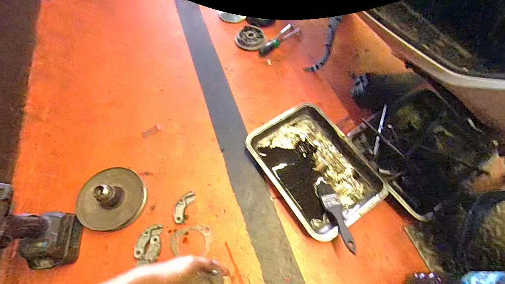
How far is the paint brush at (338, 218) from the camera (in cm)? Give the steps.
Edge pixels: (318, 183), (355, 253)
Physical span parallel to the image plane ≈ 19.8 cm
Span in pixels = sqrt((355 - 318)^2 + (253 - 183)^2) = 79 px
Focal length ≈ 230 px
Distance from the camera = focal length * physical span / span in pixels = 230 * 19.8 / 79 = 57.6 cm
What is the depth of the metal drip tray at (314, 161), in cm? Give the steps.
Edge pixels: (274, 117), (355, 222)
Physical span parallel to the image plane ≈ 37.3 cm
Span in pixels = sqrt((355 - 274)^2 + (222 - 117)^2) = 133 px
Distance from the camera = focal length * physical span / span in pixels = 230 * 37.3 / 133 = 64.5 cm
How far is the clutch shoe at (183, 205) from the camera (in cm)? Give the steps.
Edge pixels: (191, 191), (176, 223)
Physical span parallel to the image plane ≈ 9.3 cm
Span in pixels = sqrt((191 - 176)^2 + (223 - 191)^2) = 35 px
Distance from the camera = focal length * physical span / span in pixels = 230 * 9.3 / 35 = 61.1 cm
